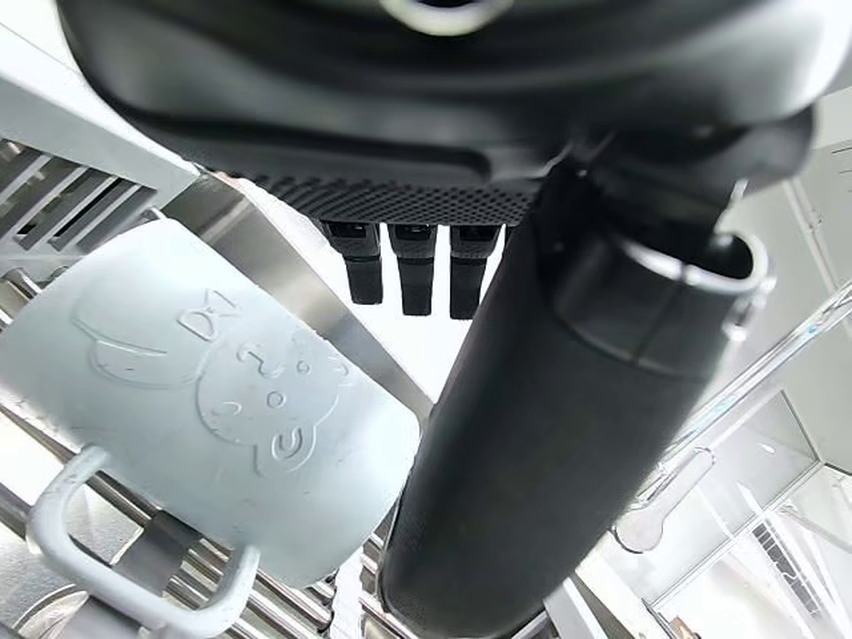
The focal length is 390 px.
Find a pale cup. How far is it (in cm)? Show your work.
Location: (201, 386)
Edge pixels: (21, 313), (330, 570)
Apparent size = sqrt((330 - 21)^2 + (570 - 313)^2) = 402 px
Real size ≈ 11.1 cm
Depth = focal length * real size / apparent size = 390 * 11.1 / 402 = 10.8 cm
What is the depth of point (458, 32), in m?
0.037
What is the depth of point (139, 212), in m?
0.188
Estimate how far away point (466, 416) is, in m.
0.058
